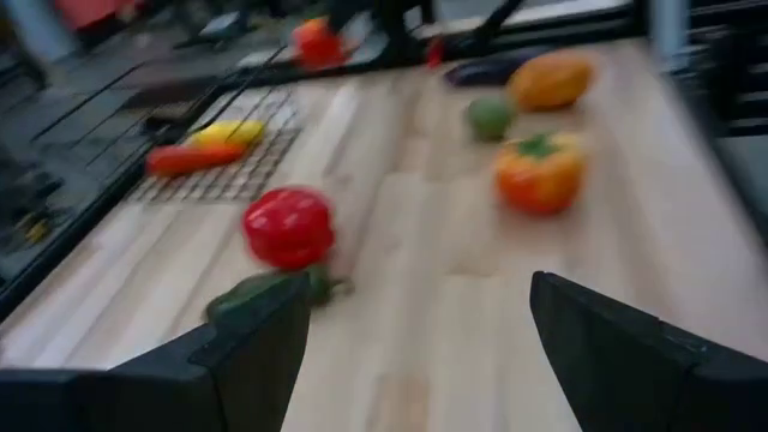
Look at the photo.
### If the red pepper at pixel (286,217) should be pushed away from the orange tomato at pixel (540,167), do the fingers go on its right or left side in the camera image?
right

### Before grasping, the arm should get the orange tomato at pixel (540,167) into the image centre. Should the camera yaw right or left?
right

